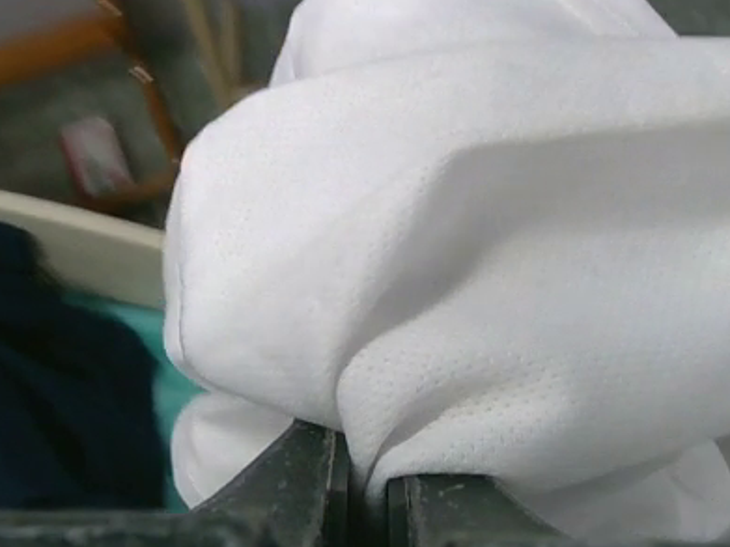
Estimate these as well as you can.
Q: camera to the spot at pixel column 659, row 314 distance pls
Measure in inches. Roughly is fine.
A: Approximately 4 in
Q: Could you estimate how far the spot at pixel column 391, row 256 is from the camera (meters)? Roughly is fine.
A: Approximately 0.09 m
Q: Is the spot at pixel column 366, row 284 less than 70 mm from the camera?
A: No
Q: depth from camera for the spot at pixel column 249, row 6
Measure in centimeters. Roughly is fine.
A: Approximately 71 cm
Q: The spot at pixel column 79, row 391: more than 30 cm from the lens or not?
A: Yes
